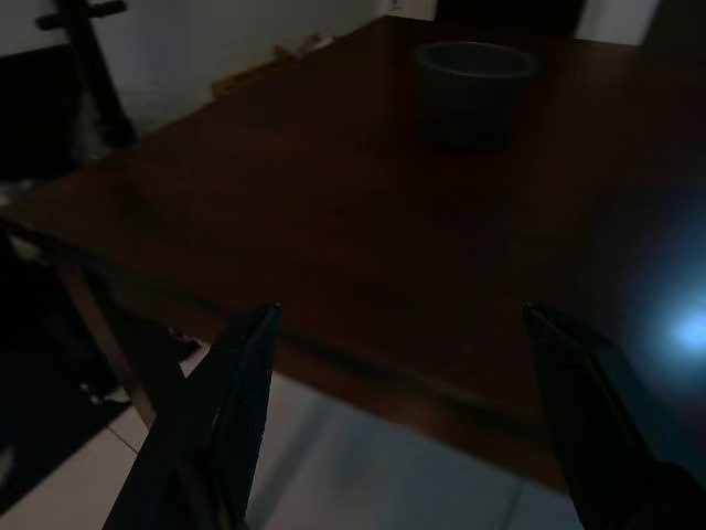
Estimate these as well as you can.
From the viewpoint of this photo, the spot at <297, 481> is 0.797 metres away.
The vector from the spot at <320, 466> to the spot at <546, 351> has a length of 0.821 metres.
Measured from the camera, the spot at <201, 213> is 0.288 metres away.
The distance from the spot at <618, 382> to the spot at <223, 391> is 0.066 metres.
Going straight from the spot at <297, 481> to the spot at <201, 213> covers 0.663 metres.
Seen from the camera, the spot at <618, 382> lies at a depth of 0.076 metres.
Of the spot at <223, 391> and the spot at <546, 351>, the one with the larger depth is the spot at <546, 351>.
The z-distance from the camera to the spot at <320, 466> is 0.828 metres.
